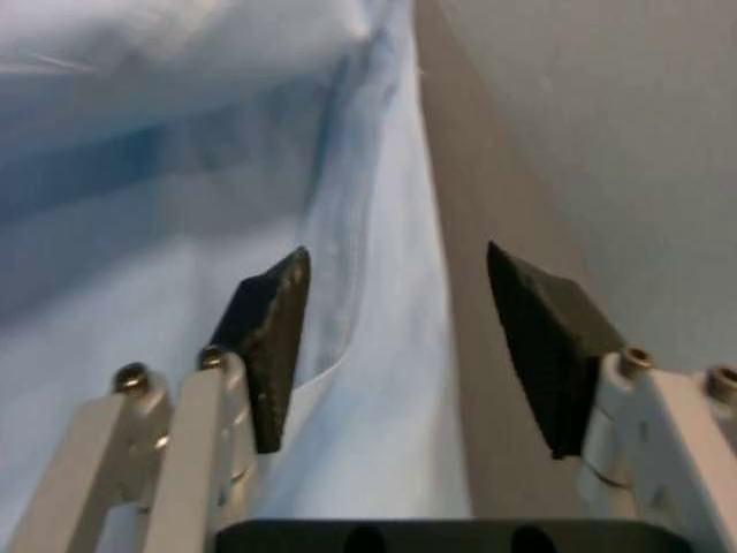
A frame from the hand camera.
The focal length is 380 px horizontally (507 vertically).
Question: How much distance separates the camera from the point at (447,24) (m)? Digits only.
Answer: 0.520

